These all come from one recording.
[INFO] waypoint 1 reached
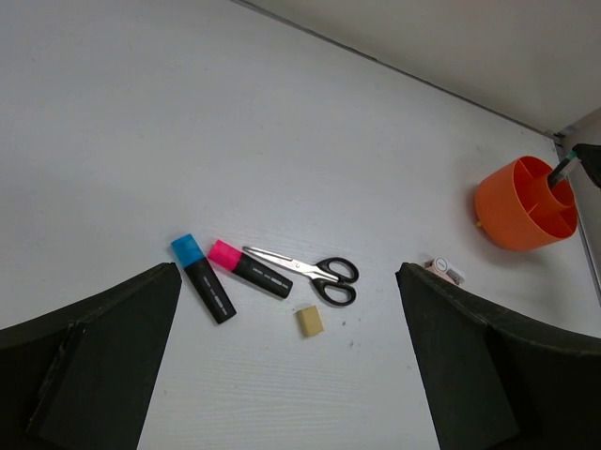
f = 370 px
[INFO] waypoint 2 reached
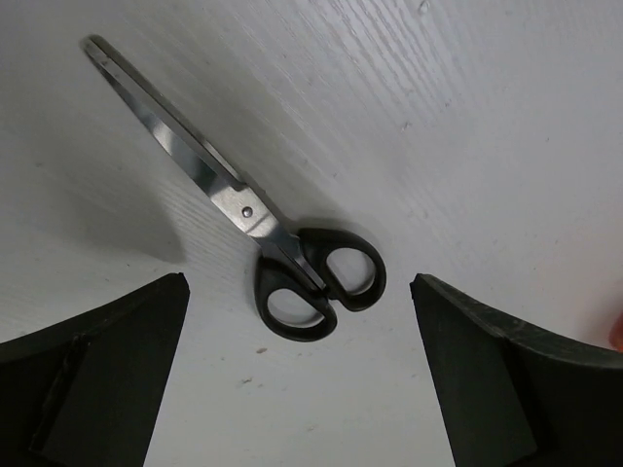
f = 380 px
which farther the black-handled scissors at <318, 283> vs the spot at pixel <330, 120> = black-handled scissors at <318, 283>
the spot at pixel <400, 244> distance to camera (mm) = 189
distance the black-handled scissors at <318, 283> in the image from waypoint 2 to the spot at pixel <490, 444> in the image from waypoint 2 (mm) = 105
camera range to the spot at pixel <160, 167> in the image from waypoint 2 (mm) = 130
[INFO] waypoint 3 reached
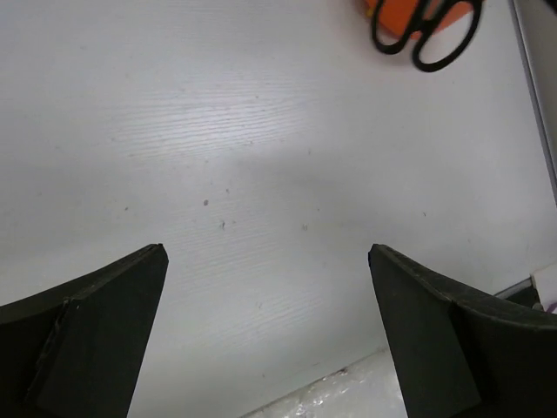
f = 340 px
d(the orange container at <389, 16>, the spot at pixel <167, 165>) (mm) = 318
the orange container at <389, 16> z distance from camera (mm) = 406
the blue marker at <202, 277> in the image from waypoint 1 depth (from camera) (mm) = 396
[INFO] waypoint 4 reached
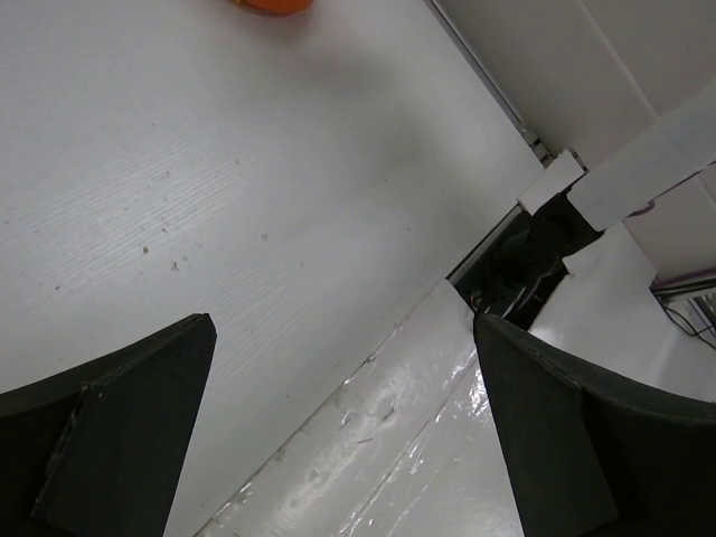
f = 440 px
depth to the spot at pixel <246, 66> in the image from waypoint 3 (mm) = 359
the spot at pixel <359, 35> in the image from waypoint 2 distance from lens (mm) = 124
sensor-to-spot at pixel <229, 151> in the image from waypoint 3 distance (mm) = 342
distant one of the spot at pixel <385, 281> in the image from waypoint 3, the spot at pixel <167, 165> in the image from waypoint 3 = spot at pixel <167, 165> in the image from waypoint 3
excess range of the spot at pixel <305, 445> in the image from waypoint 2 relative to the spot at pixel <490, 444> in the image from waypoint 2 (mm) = 203
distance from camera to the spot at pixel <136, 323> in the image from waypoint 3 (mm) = 119
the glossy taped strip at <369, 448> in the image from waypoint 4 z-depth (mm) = 417
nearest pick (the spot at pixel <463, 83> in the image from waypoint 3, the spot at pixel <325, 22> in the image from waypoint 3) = spot at pixel <325, 22> in the image from waypoint 3
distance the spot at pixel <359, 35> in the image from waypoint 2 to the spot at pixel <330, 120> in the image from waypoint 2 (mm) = 29
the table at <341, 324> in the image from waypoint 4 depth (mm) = 445
